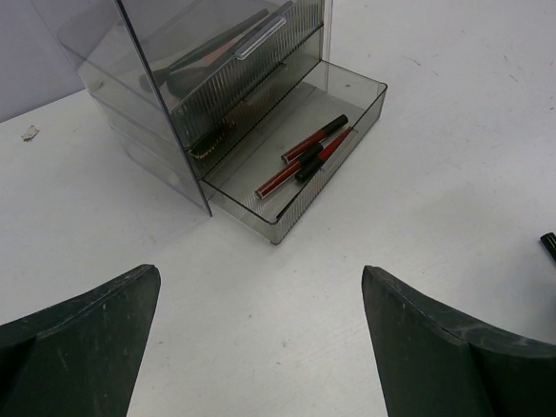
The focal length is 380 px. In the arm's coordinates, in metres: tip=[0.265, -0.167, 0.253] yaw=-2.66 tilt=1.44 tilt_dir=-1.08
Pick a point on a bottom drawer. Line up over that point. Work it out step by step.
Bottom drawer: pixel (332, 90)
Going straight down, the gripper lands at: (282, 382)
Gap right in the image ≈ 0.075 m
Gap up in the image ≈ 0.379 m
Image right, in the arm's axes = (cos(yaw), sin(yaw)) = (cos(-2.66), sin(-2.66)) = (-0.886, -0.463)
Image up, in the arm's axes = (-sin(yaw), cos(yaw)) = (0.463, -0.886)
Move = gap right · image right + gap up · image up = 0.075 · (-0.886, -0.463) + 0.379 · (0.463, -0.886) = (0.109, -0.371) m
New position = tip + move = (0.265, -0.167) + (0.109, -0.371) = (0.374, -0.538) m
Distance to move = √(0.109² + (-0.371)²) = 0.387 m
Lined up already (within 0.02 m)? 0.387 ≥ 0.02, so no
